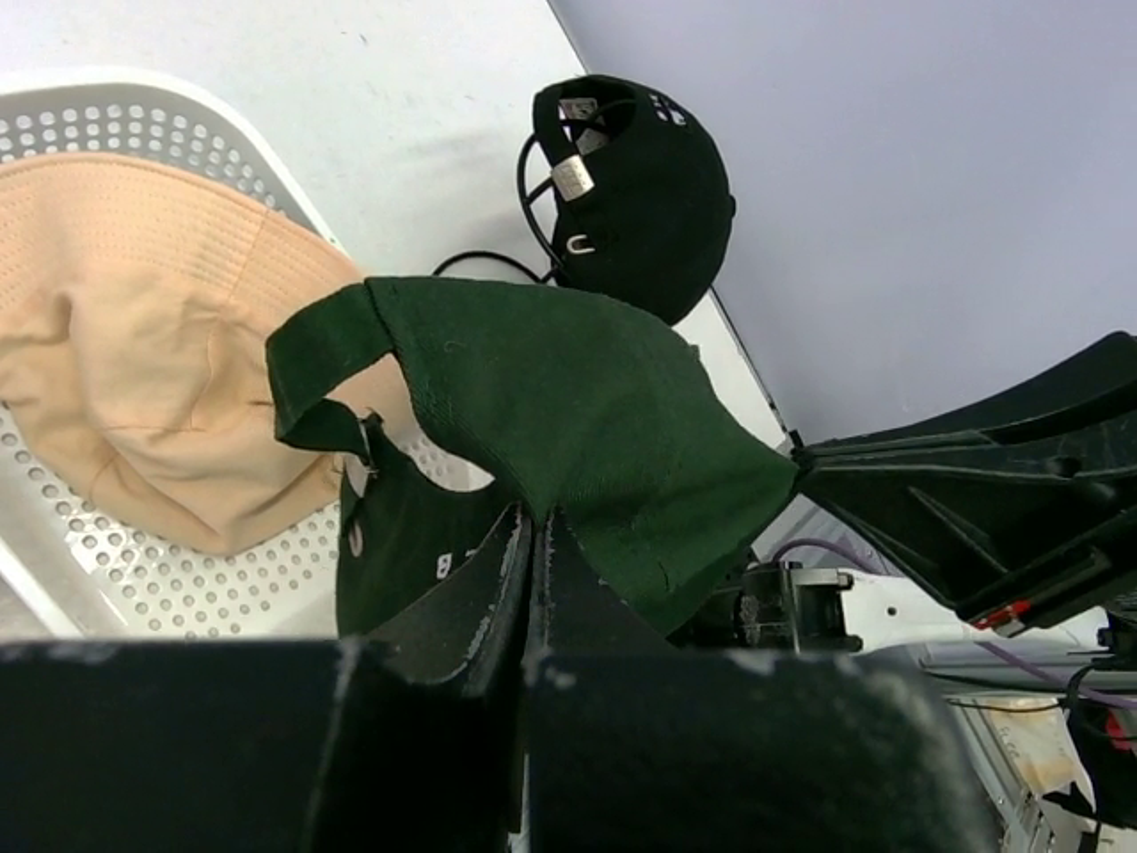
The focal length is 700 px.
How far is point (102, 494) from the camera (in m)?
0.39
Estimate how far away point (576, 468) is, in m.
0.16
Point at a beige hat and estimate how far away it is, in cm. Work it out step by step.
Pixel: (148, 279)
Endpoints: (146, 529), (185, 174)
Size in pixels = sqrt((185 - 146)^2 + (529 - 174)^2) = 357 px
Physical size ≈ 20.1 cm
Depth = focal length * physical size / size in pixels = 700 * 20.1 / 357 = 39.4 cm
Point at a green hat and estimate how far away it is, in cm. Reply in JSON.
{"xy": [565, 391], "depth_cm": 16.3}
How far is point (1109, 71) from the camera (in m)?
0.53
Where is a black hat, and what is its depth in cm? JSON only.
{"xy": [645, 205], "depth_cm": 40.6}
